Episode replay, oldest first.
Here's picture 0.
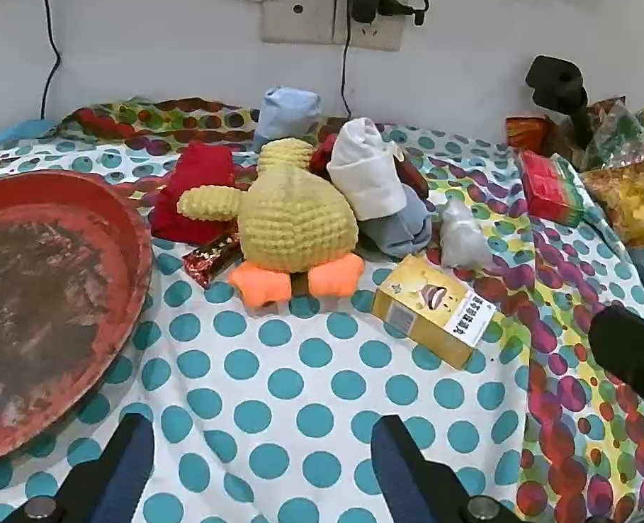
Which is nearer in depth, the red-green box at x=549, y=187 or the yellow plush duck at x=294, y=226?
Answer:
That would be the yellow plush duck.
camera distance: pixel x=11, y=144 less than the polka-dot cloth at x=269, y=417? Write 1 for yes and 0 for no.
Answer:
0
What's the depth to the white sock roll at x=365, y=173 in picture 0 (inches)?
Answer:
It's 13.1 inches away.
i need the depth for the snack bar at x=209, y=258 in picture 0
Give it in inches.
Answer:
Roughly 13.2 inches.
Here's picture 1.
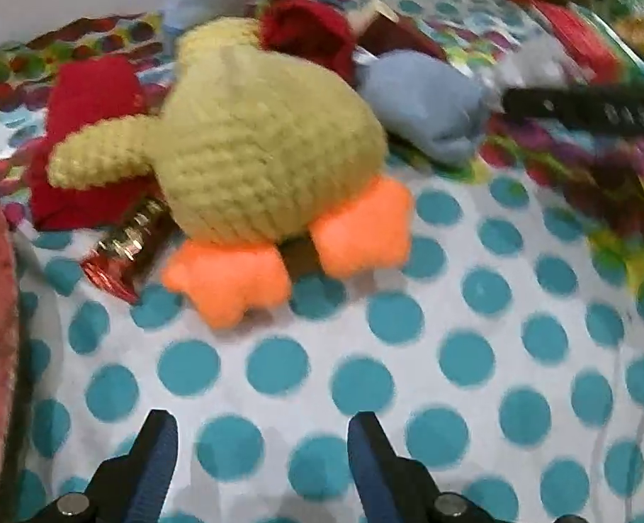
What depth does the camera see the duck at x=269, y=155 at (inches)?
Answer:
Roughly 5.3 inches from the viewpoint.
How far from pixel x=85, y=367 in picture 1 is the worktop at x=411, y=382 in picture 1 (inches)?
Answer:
Just about 5.1 inches.
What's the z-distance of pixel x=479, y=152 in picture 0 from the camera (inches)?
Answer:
22.2 inches.
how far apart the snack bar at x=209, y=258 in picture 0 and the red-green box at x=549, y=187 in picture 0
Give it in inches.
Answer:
Approximately 15.9 inches.
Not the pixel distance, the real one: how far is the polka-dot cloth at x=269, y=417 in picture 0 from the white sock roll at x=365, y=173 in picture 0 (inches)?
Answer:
About 7.6 inches.
